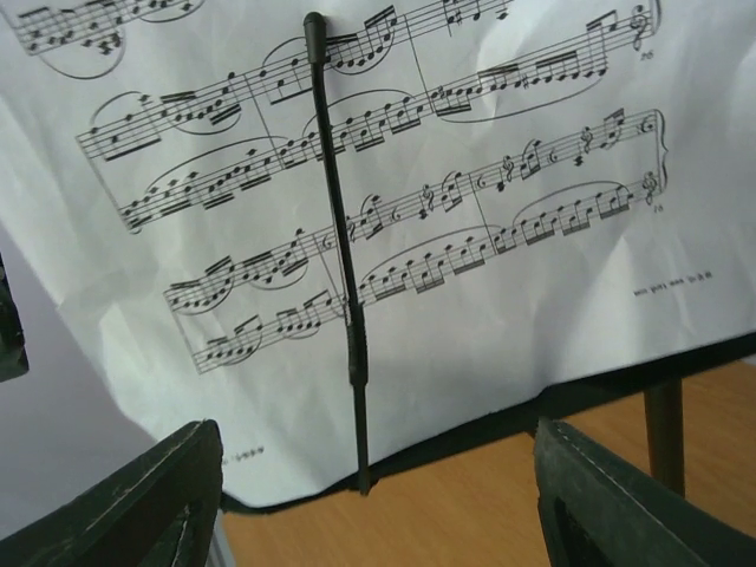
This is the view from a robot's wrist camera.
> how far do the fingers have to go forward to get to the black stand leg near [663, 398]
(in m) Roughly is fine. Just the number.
0.14
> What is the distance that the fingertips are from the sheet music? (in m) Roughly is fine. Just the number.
0.10
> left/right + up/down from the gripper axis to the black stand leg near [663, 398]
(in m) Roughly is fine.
0.16 right, 0.10 down
